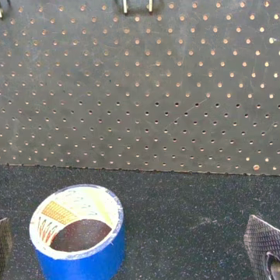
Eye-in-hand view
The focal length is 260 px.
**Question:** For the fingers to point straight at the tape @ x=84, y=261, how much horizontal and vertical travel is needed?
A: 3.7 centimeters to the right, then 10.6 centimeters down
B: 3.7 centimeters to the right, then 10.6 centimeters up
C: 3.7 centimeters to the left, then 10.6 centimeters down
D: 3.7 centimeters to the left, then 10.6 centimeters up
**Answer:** C: 3.7 centimeters to the left, then 10.6 centimeters down

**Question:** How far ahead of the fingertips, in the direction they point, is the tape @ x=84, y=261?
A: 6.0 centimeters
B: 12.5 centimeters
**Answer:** A: 6.0 centimeters

